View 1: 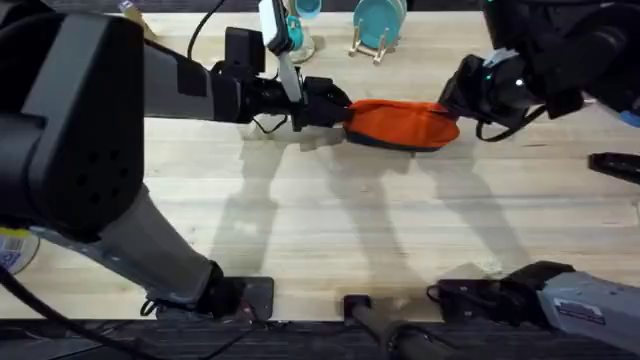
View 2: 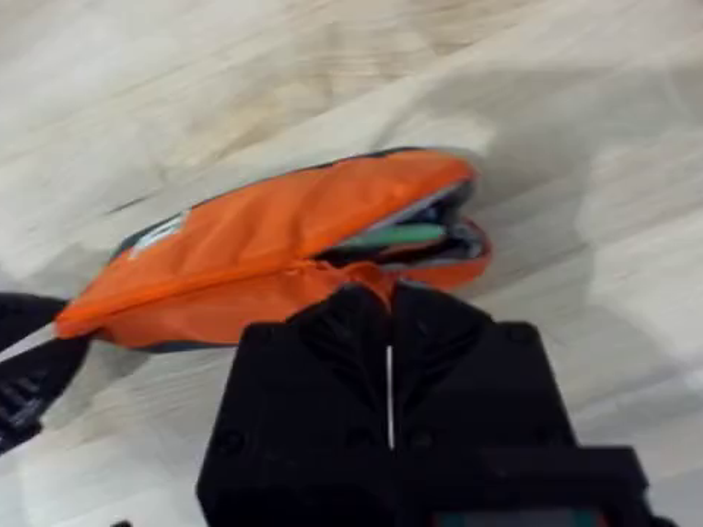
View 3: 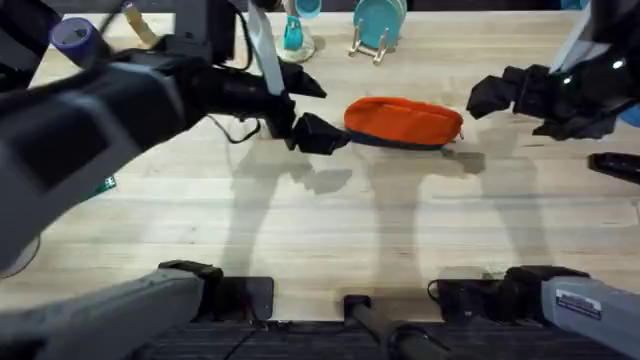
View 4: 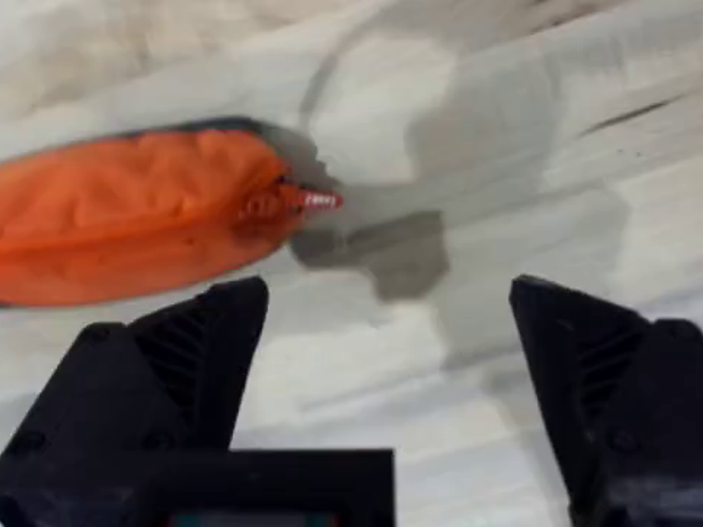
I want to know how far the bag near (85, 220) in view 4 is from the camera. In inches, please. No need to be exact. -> 9 inches.
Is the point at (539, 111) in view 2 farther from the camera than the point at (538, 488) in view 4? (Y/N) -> N.
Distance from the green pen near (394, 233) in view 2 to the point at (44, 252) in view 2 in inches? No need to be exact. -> 10 inches.
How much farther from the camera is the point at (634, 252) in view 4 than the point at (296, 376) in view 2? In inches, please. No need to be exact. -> 8 inches.
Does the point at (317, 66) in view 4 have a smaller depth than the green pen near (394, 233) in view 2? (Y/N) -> N.
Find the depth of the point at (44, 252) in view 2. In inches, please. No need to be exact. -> 15 inches.
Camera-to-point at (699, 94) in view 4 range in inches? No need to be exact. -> 11 inches.
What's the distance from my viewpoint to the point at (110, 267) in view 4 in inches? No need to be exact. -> 10 inches.
